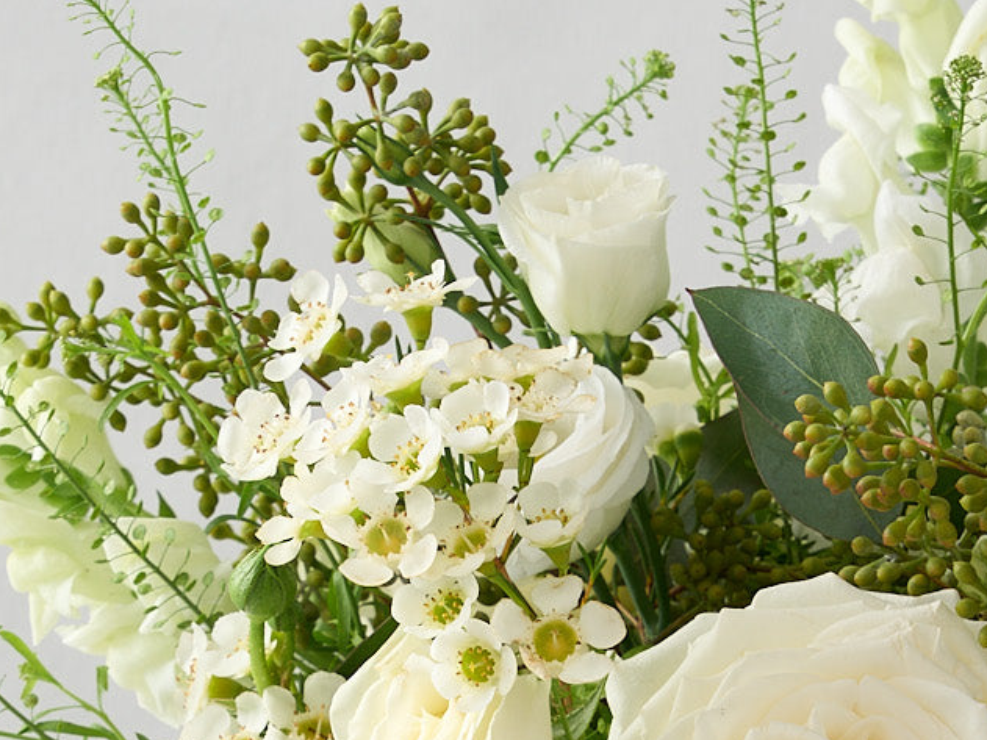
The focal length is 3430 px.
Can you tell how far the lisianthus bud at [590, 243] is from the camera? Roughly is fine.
28 inches
